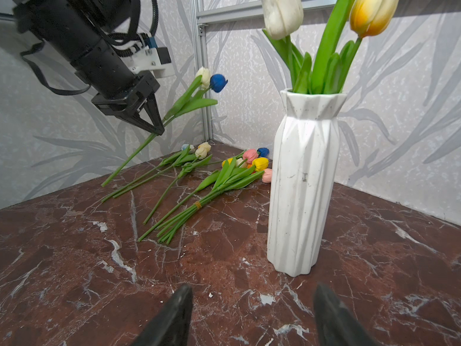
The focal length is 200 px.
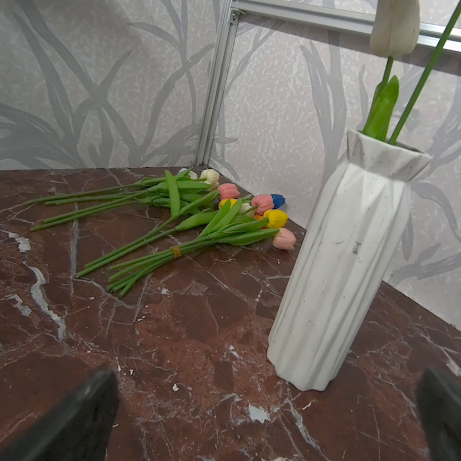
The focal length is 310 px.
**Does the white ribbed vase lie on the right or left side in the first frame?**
Right

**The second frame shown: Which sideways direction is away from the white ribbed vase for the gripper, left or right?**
Left

